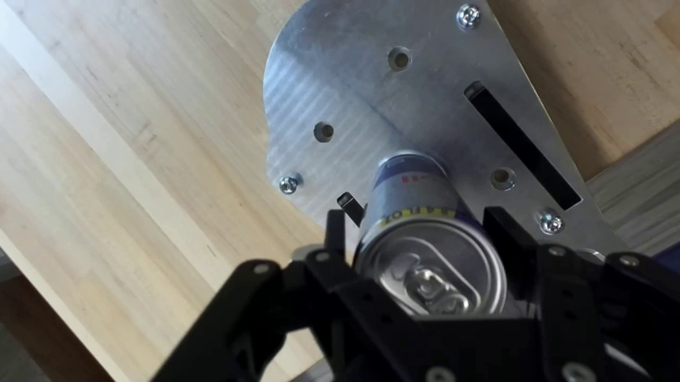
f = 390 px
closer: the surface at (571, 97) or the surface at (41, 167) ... surface at (571, 97)
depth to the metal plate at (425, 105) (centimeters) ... 24.9
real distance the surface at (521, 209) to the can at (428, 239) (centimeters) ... 14.0
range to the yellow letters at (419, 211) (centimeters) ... 13.8
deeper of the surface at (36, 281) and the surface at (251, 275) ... surface at (36, 281)
